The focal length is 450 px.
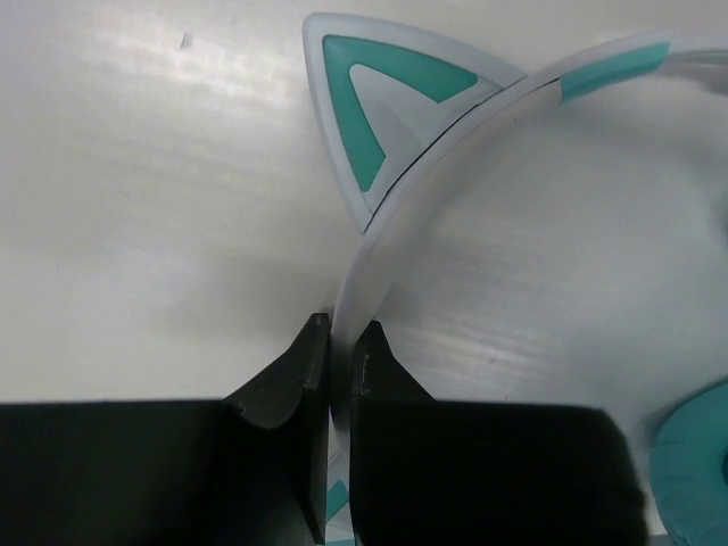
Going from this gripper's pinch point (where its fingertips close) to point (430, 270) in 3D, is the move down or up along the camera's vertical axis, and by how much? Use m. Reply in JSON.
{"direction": "up", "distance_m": 0.019}

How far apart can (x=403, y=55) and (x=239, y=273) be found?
8.1cm

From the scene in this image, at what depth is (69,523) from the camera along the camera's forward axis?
0.029 m

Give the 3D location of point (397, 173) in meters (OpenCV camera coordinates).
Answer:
(0.009, -0.027, 0.115)

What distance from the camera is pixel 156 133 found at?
0.129 metres

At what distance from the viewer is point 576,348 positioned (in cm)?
15.6

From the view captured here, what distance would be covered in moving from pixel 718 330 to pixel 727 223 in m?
0.039

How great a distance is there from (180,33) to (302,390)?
4.03 inches

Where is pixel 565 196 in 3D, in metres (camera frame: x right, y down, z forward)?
(0.063, -0.025, 0.138)

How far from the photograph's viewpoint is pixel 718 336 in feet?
0.510

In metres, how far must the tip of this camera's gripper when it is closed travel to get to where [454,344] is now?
0.038

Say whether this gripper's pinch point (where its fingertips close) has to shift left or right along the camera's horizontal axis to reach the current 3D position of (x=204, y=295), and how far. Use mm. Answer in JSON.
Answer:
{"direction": "left", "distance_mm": 46}

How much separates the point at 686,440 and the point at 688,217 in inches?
3.10

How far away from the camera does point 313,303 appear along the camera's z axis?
0.485 ft

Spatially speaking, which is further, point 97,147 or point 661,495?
point 661,495

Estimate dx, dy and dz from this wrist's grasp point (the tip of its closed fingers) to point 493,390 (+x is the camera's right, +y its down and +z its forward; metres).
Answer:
(0.053, 0.024, 0.011)

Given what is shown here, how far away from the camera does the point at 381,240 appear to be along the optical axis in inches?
4.63

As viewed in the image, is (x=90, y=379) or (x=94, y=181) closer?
(x=94, y=181)

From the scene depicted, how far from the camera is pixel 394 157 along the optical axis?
0.374 ft

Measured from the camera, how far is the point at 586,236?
5.61 inches

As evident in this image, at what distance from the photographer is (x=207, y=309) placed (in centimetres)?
14.8

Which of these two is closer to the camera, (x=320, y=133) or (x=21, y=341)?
(x=320, y=133)

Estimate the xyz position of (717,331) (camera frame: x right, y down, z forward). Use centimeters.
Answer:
(12.4, 1.9, 15.5)

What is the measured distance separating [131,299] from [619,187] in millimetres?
160
